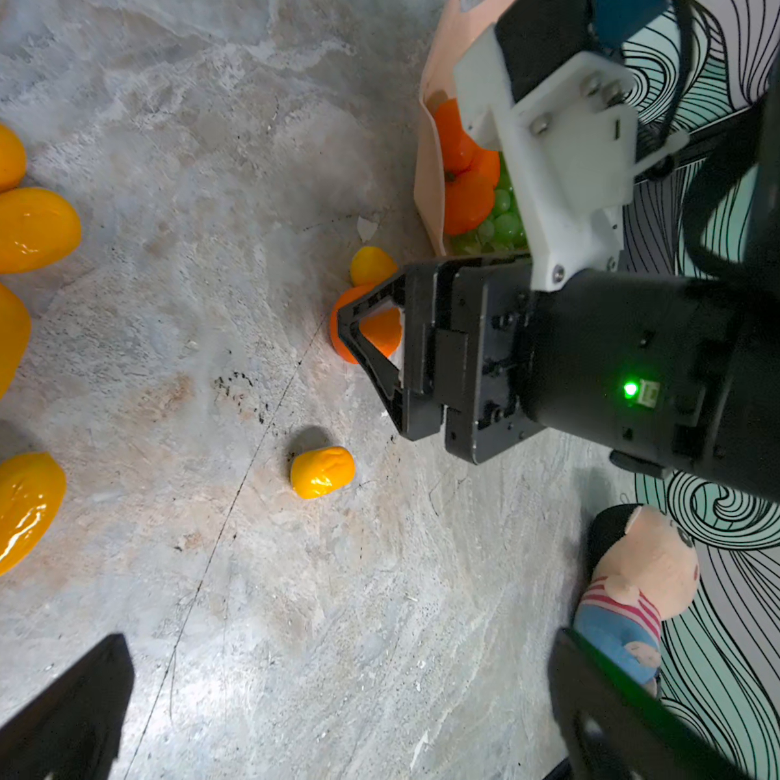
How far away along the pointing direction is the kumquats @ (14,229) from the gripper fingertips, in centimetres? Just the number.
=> 9
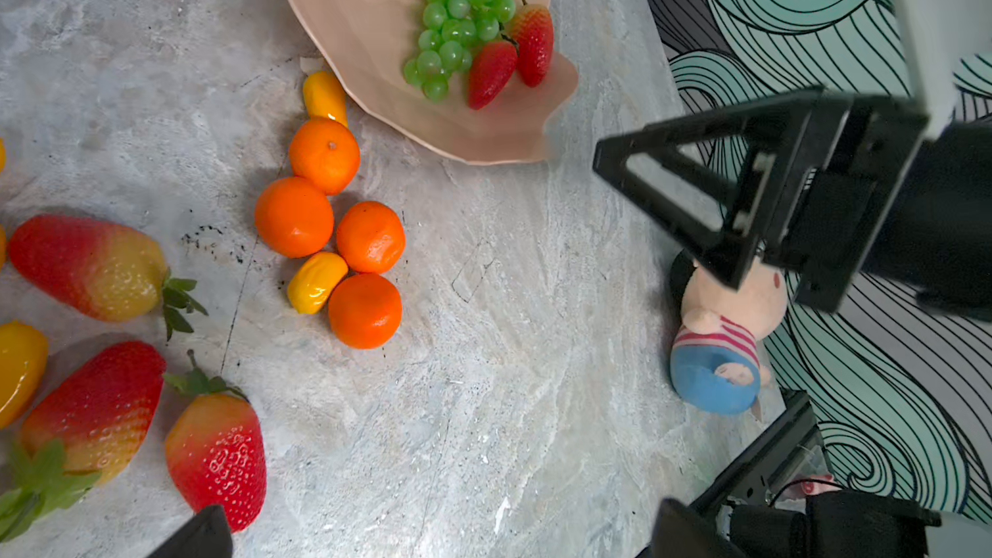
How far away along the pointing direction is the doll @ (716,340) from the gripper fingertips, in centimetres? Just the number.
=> 28
